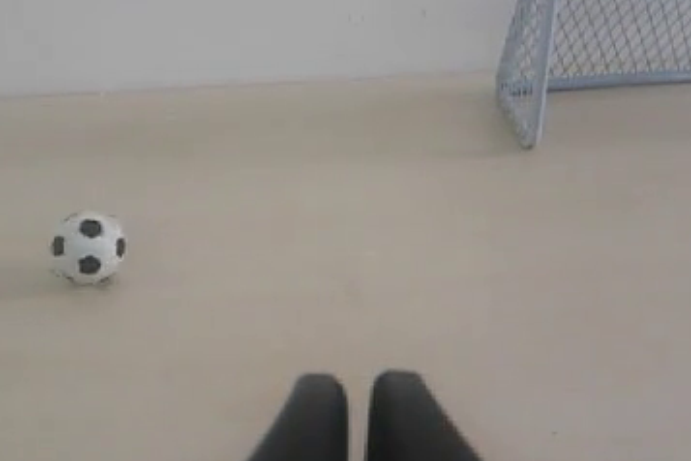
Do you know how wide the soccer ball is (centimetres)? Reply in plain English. Looks like 3.5 cm.
